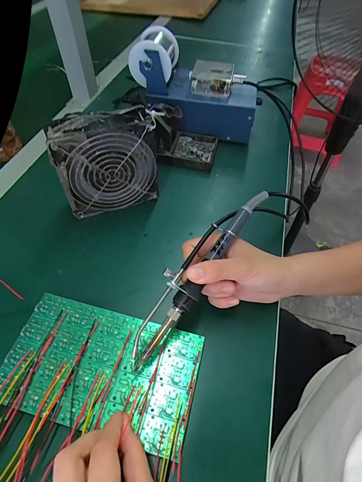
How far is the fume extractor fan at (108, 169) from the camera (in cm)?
36.3
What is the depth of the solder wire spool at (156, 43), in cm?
45.0
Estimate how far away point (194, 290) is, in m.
0.261
